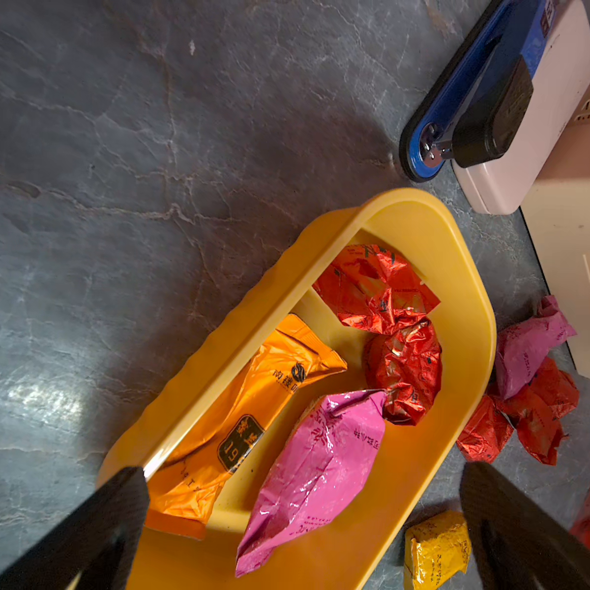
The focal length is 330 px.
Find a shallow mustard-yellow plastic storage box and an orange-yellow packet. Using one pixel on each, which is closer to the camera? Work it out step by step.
Shallow mustard-yellow plastic storage box: pixel (332, 558), depth ≈ 21.2 cm
Orange-yellow packet: pixel (293, 359), depth ≈ 17.6 cm
Comparison: 17.6 < 21.2
Closer: orange-yellow packet
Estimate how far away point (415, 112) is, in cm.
23.4
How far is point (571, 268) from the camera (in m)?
0.327
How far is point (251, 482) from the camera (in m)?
0.221
